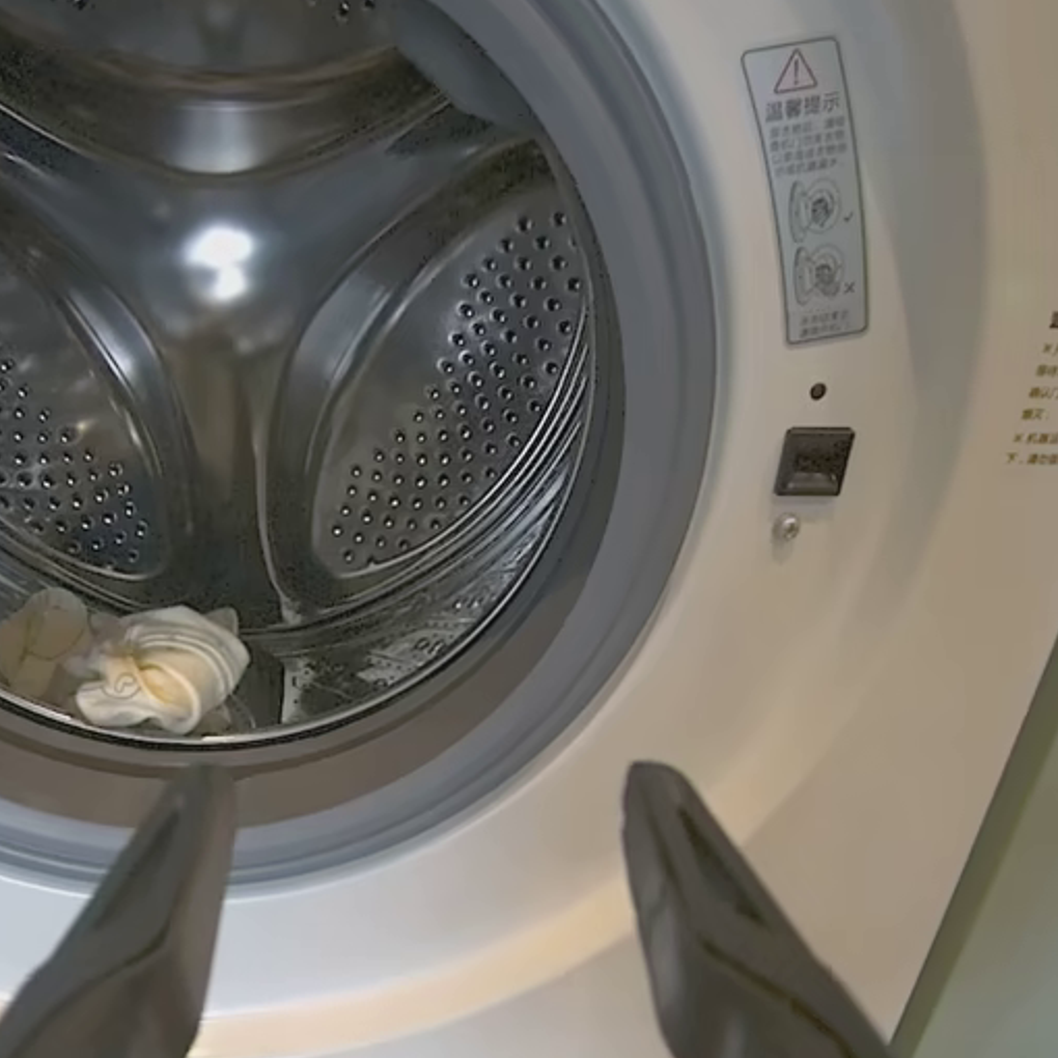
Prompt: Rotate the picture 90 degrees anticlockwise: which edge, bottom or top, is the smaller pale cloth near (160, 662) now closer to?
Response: Bottom.

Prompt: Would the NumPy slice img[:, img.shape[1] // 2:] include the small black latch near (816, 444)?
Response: Yes.

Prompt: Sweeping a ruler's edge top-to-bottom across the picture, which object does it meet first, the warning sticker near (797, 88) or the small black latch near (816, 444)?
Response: The warning sticker.

